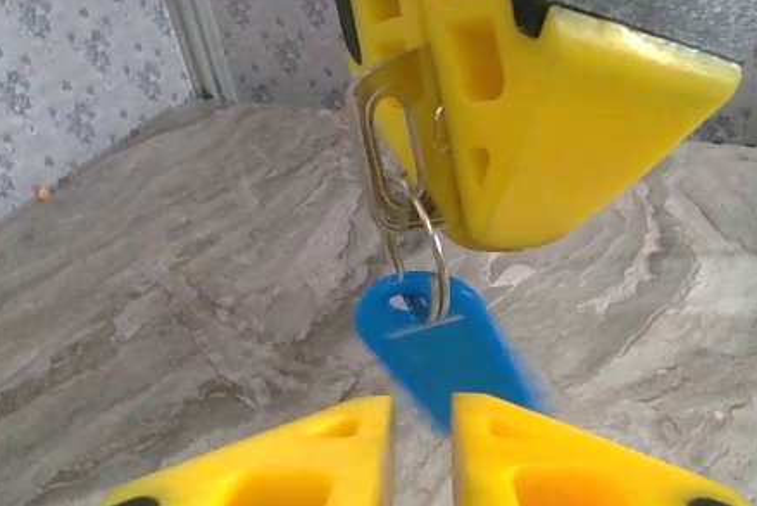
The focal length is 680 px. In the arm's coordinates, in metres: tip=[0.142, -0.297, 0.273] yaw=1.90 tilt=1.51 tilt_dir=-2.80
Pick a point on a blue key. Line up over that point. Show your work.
Blue key: pixel (445, 353)
Where the gripper would land: below the image
Gap right in the image ~ 0.004 m
Gap up in the image ~ 0.015 m
Image right, in the arm's axes = (cos(yaw), sin(yaw)) = (cos(1.90), sin(1.90)) = (-0.323, 0.946)
Image up, in the arm's axes = (-sin(yaw), cos(yaw)) = (-0.946, -0.323)
Move = gap right * image right + gap up * image up = 0.004 * (-0.323, 0.946) + 0.015 * (-0.946, -0.323) = (-0.015, -0.001) m
New position = tip + move = (0.142, -0.297) + (-0.015, -0.001) = (0.127, -0.298) m
Length of the move = sqrt((-0.015)**2 + (-0.001)**2) = 0.015 m
Lined up before the move (within 0.02 m)? 0.015 < 0.02, so yes
